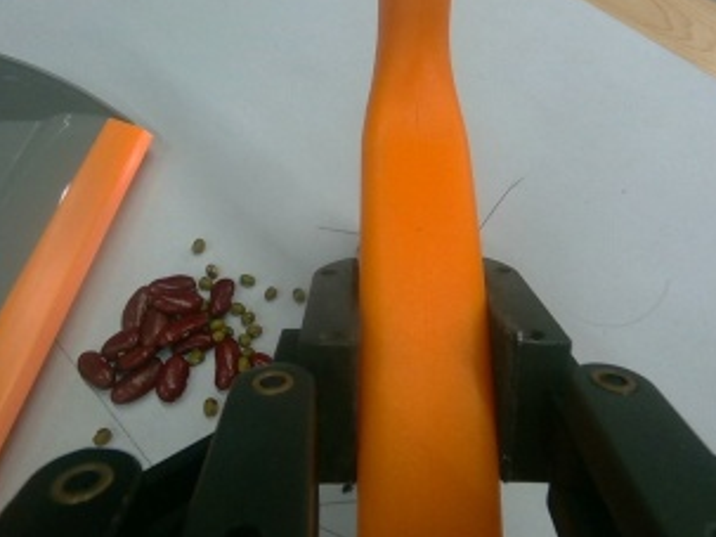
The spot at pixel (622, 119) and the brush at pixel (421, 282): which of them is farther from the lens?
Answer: The spot at pixel (622, 119).
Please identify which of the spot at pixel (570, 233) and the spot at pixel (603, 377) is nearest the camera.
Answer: The spot at pixel (603, 377).
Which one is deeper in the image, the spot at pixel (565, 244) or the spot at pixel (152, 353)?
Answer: The spot at pixel (565, 244).
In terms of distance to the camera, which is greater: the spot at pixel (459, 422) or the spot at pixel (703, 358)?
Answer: The spot at pixel (703, 358).
